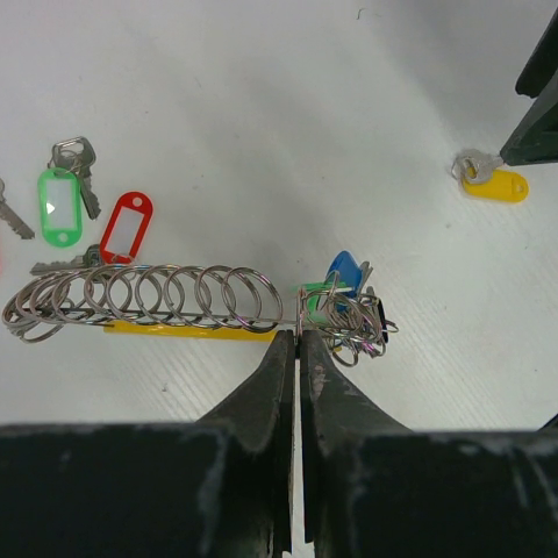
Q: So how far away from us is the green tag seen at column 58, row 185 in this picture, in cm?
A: Approx. 27.4 centimetres
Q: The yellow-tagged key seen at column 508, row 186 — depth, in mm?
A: Approx. 314 millimetres
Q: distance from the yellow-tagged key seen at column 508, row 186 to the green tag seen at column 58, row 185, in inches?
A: Approx. 11.6 inches
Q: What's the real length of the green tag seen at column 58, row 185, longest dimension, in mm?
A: Approx. 48 millimetres
